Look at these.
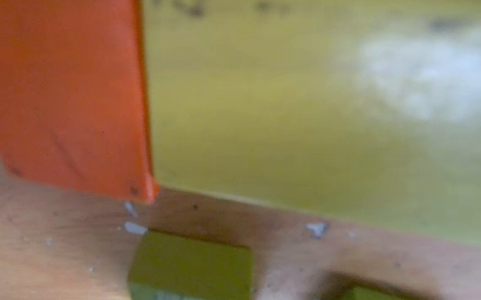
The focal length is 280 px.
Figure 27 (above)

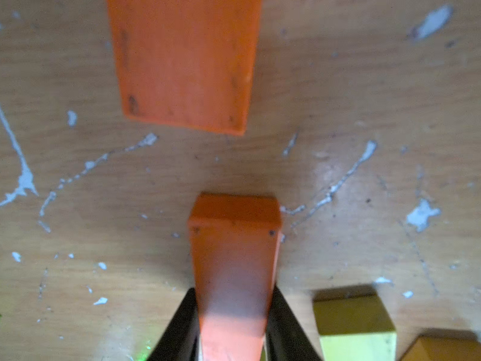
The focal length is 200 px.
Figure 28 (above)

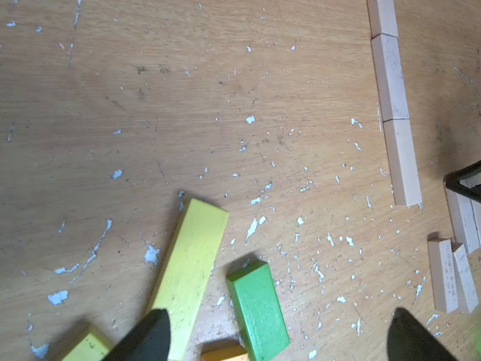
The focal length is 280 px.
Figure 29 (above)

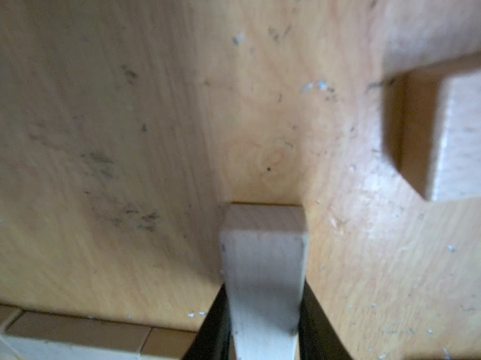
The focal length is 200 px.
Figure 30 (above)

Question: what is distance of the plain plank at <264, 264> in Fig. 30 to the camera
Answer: Roughly 6.6cm.

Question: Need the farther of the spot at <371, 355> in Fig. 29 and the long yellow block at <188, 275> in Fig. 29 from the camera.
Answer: The spot at <371, 355> in Fig. 29.

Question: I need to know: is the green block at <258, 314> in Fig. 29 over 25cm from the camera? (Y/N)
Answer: N.

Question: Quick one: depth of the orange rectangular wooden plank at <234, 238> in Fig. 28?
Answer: Roughly 6.3cm.

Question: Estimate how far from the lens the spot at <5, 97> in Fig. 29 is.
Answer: Roughly 16.4cm.

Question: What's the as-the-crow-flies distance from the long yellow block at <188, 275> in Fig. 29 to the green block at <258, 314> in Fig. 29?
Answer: Roughly 5.9cm.

